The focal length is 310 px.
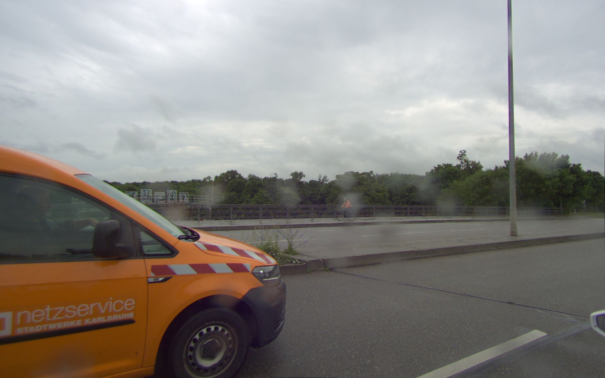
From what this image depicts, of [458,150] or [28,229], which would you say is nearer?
[28,229]

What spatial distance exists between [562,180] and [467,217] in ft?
92.6

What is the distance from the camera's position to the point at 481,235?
9.55 m

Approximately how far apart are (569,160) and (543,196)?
868cm

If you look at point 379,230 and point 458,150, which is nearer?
point 379,230

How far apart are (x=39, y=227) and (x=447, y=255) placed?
24.3 ft

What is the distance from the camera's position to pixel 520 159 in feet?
151

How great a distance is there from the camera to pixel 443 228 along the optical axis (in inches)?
607

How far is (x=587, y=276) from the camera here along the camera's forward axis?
18.6 feet

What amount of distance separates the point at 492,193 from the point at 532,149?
1516 cm

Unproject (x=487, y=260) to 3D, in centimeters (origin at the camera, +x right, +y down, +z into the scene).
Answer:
(407, 148, 692)

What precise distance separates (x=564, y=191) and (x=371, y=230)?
52146 mm

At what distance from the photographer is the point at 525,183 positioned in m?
43.5

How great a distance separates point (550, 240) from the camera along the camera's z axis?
1044 centimetres

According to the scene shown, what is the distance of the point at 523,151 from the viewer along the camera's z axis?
52.3 metres

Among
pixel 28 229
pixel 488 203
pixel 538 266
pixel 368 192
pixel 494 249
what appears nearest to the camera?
pixel 28 229

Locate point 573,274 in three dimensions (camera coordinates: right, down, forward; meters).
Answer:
(5.07, 1.51, 5.86)

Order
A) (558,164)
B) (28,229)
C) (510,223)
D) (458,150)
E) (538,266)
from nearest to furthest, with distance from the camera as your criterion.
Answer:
(28,229)
(538,266)
(510,223)
(558,164)
(458,150)

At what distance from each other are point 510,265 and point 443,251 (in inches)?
63.9

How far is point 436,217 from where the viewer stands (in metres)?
26.5

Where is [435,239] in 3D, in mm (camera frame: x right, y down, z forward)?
(3576, 1277, 8528)

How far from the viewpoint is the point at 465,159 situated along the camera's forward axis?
67.7m

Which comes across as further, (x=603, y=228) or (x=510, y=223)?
(x=603, y=228)
